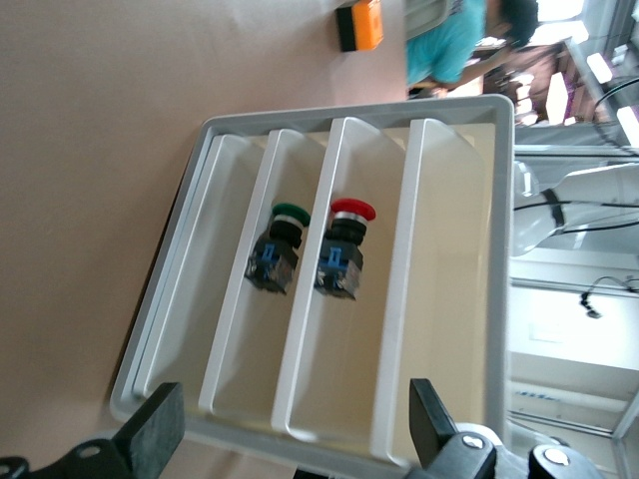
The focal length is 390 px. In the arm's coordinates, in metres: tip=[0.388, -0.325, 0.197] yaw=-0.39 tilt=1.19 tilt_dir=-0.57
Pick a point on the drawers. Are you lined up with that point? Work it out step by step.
Drawers: pixel (296, 418)
Where the gripper would land, going straight down: (5, 317)
Error right in the picture ≈ 0.075 m
Error up in the picture ≈ -0.084 m
Picture right, in the arm's axes = (cos(yaw), sin(yaw)) = (cos(-0.39), sin(-0.39)) = (0.925, -0.380)
Picture up, in the arm's axes = (-sin(yaw), cos(yaw)) = (0.380, 0.925)
Move = error right × picture right + error up × picture up = 0.075 × (0.925, -0.380) + (-0.084) × (0.380, 0.925) = (0.037, -0.106) m
New position = tip + move = (0.388, -0.325) + (0.037, -0.106) = (0.425, -0.431) m
Length of the move = √(0.037² + (-0.106)²) = 0.112 m
Lined up (within 0.02 m)? 0.112 ≥ 0.02, so no
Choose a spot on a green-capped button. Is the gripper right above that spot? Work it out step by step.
Green-capped button: pixel (282, 248)
Where the gripper would land, going straight down: (5, 317)
Error right in the picture ≈ 0.155 m
Error up in the picture ≈ 0.013 m
Picture right, in the arm's axes = (cos(yaw), sin(yaw)) = (cos(-0.39), sin(-0.39)) = (0.925, -0.380)
Picture up, in the arm's axes = (-sin(yaw), cos(yaw)) = (0.380, 0.925)
Move = error right × picture right + error up × picture up = 0.155 × (0.925, -0.380) + 0.013 × (0.380, 0.925) = (0.148, -0.047) m
New position = tip + move = (0.388, -0.325) + (0.148, -0.047) = (0.536, -0.372) m
Length of the move = √(0.148² + (-0.047)²) = 0.155 m
Lined up (within 0.02 m)? 0.155 ≥ 0.02, so no
